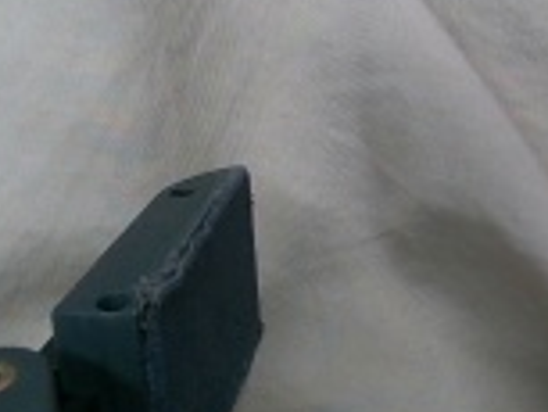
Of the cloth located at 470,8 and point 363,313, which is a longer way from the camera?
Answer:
The cloth located at 470,8.
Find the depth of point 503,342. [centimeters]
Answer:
I'd estimate 12.0 centimeters.
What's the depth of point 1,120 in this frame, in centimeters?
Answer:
16.7 centimeters.
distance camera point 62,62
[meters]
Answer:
I'd estimate 0.170 meters.
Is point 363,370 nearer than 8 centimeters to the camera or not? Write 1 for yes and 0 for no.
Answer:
0
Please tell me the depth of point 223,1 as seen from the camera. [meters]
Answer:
Roughly 0.164 meters from the viewpoint.
